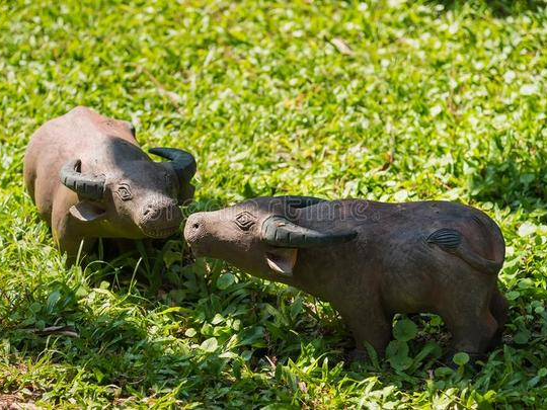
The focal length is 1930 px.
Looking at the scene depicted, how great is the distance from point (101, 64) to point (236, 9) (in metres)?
2.14

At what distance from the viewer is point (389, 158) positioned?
1712 centimetres

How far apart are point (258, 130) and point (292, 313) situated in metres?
5.11

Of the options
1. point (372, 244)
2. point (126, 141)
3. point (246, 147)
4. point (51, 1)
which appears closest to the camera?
point (372, 244)

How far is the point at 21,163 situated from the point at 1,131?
43.3 inches

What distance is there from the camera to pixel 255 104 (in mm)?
18952

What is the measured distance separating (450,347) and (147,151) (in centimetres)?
539

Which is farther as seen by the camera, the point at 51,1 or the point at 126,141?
the point at 51,1

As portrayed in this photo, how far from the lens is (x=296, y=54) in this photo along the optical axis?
802 inches

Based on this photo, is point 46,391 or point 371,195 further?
point 371,195

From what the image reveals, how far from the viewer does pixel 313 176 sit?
16.9 metres

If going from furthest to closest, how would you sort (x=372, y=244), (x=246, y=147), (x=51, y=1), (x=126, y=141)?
(x=51, y=1)
(x=246, y=147)
(x=126, y=141)
(x=372, y=244)

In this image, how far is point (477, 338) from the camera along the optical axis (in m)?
12.1

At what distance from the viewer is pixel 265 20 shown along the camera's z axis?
2148cm

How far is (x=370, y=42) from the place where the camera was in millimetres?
20601

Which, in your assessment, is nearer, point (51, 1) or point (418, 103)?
point (418, 103)

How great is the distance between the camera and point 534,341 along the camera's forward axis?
1278 centimetres

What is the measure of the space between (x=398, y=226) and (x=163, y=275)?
304cm

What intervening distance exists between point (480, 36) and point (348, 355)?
770 cm

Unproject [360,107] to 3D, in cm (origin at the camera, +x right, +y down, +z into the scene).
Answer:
(84, -94, 1866)

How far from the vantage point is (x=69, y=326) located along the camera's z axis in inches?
524

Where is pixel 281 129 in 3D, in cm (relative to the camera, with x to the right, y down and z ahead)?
(7, -72, 1834)

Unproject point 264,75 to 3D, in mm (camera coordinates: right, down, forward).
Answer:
(-89, -1334, 19828)
